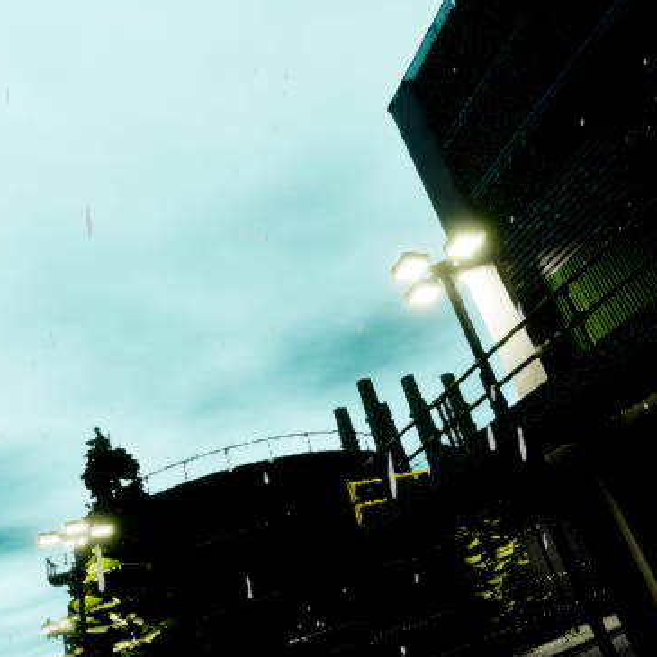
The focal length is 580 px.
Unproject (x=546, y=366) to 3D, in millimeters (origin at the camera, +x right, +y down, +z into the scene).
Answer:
(4308, 762, 10886)

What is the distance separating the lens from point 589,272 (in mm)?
10192

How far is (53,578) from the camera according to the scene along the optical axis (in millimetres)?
31631

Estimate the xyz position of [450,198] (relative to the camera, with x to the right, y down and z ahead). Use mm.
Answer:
(2923, -2973, 13455)

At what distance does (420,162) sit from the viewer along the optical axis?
47.7ft

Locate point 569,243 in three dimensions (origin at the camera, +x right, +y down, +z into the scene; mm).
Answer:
(4591, -1570, 10604)

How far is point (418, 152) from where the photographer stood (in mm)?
14597

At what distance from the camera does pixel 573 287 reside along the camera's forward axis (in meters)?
10.5

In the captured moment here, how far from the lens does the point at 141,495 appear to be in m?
24.7

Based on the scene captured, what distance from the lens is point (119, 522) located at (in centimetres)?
2473

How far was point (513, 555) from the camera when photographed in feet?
114

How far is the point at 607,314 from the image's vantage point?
9.84 meters
